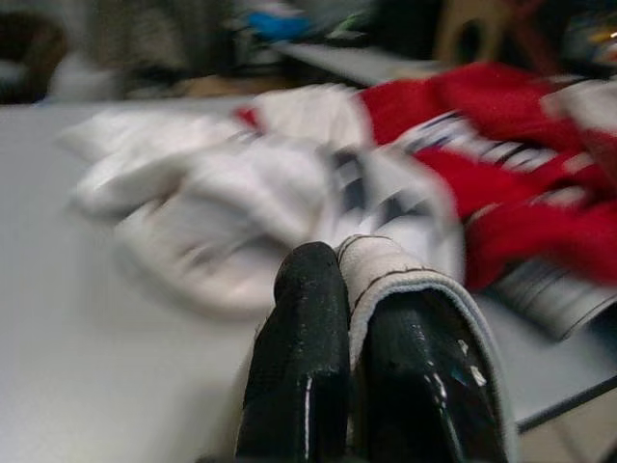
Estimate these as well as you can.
Operator: At what distance from the camera does the white cloth at (404, 285) appear?
Robot: ~65 mm.
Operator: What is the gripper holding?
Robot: The gripper is holding a piece of white fabric with a stitched edge.
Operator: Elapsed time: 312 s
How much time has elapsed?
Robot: The elapsed time is 312 seconds.
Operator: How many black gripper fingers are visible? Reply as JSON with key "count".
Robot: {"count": 2}
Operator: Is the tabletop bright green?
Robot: No, it's light grey.
